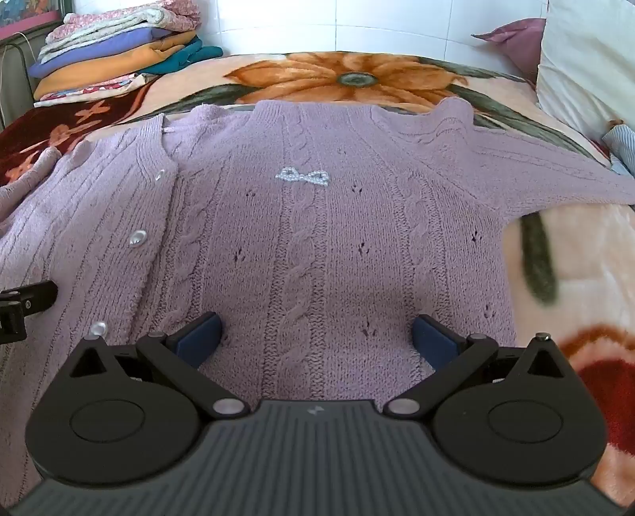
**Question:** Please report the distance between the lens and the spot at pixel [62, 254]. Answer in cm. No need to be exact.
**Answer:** 16

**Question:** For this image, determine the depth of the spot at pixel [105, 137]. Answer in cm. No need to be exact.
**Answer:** 32

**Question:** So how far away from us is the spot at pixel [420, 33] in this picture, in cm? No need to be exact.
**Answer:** 65

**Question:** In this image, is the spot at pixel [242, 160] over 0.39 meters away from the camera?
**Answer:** no

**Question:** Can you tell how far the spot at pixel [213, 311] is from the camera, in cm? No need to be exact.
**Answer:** 14

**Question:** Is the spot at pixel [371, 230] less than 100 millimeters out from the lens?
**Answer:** no

